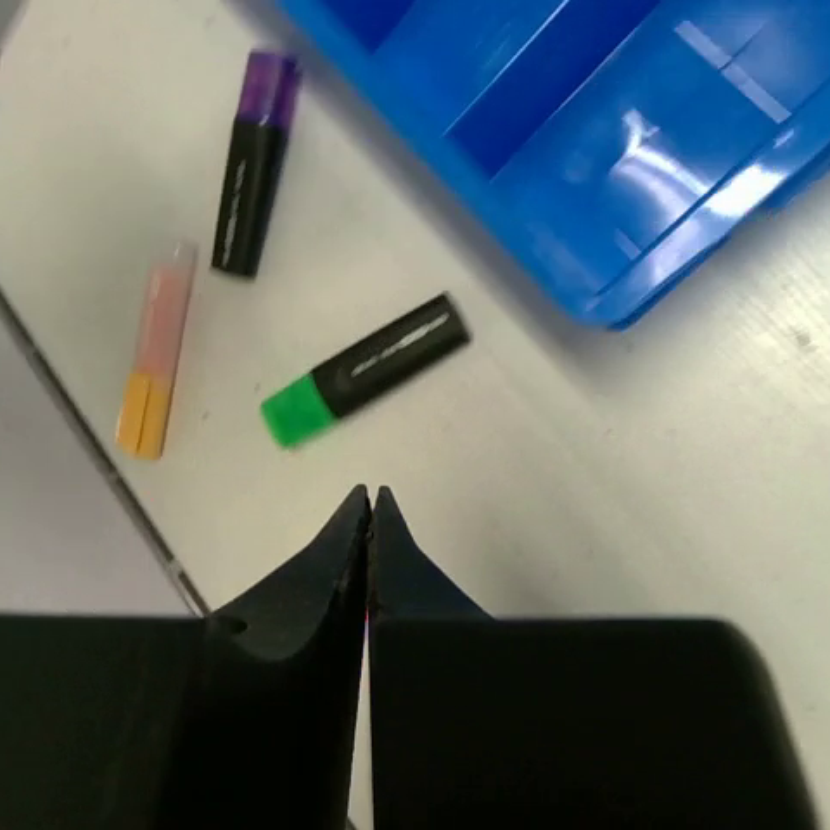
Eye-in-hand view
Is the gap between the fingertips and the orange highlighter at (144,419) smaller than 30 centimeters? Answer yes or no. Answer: yes
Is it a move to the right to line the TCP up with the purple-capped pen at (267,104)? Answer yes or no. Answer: no
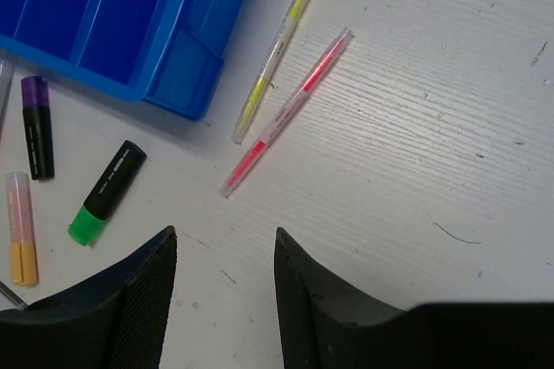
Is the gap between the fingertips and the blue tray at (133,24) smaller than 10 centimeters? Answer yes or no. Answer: no
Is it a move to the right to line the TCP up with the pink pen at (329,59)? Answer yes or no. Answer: yes
